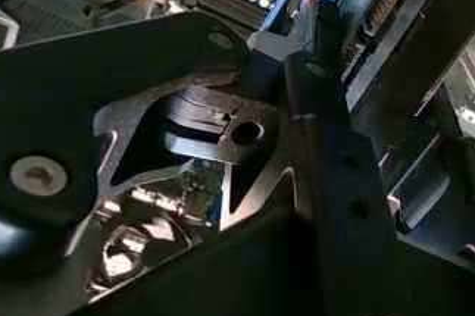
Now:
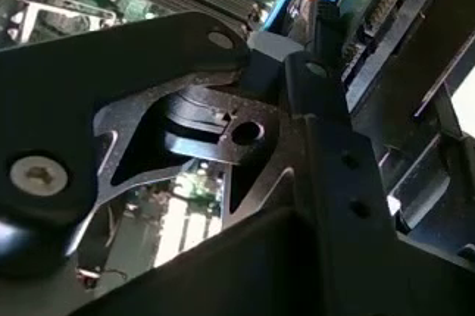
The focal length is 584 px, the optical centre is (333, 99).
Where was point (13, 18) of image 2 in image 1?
hidden
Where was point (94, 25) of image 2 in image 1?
hidden
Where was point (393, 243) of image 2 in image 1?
on the gripper
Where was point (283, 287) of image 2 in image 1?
on the gripper
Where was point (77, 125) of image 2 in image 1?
on the gripper
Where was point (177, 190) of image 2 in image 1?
hidden
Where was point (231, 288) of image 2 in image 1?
on the gripper
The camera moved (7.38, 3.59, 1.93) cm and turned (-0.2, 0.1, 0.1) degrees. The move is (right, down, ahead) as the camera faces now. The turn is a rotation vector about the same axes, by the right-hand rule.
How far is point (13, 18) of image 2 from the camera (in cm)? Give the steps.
Match in image 1: hidden, so can't triangulate
Depth by eye ≈ 41.6 cm
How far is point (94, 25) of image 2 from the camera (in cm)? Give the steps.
Match in image 1: hidden, so can't triangulate
Depth by eye ≈ 44.6 cm
